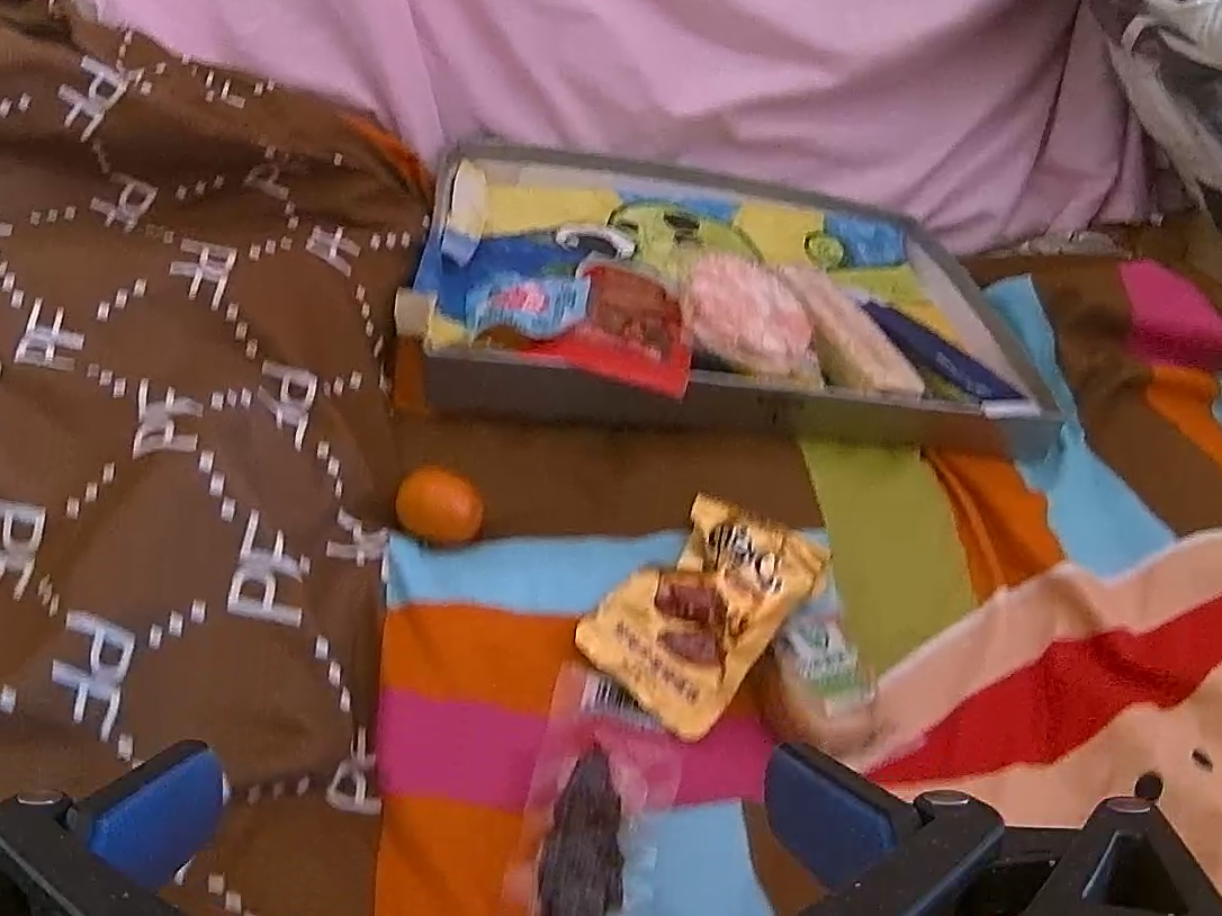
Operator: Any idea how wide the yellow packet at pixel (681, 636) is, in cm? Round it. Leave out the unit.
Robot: 6
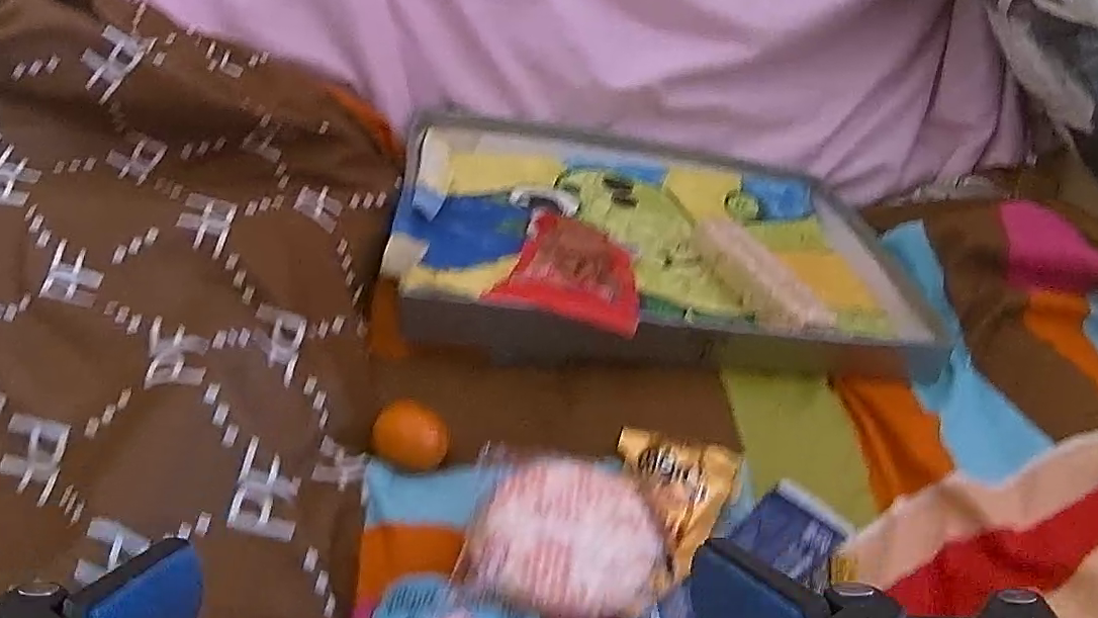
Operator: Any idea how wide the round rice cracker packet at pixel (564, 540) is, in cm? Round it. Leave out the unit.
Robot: 8
